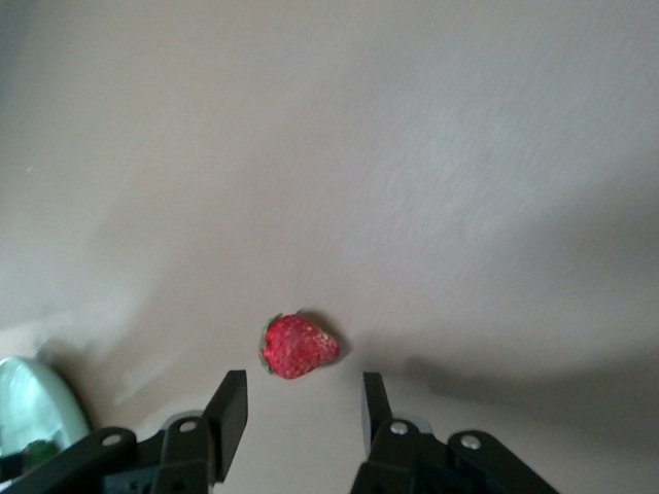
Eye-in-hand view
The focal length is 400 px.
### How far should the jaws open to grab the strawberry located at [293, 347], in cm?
approximately 3.2 cm

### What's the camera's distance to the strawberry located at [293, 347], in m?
approximately 0.188 m

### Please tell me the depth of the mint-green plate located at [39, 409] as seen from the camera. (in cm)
approximately 38.0 cm

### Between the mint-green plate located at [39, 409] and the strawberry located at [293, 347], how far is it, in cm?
approximately 34.4 cm

